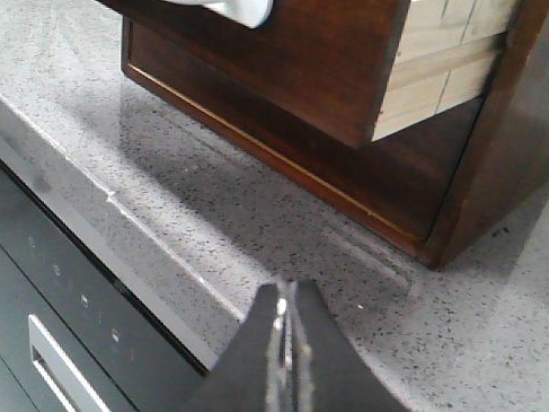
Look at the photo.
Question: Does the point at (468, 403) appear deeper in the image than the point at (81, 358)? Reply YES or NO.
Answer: NO

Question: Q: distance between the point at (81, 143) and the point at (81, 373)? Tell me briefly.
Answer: They're about 23 centimetres apart.

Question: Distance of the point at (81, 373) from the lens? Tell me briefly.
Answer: 53 centimetres from the camera.

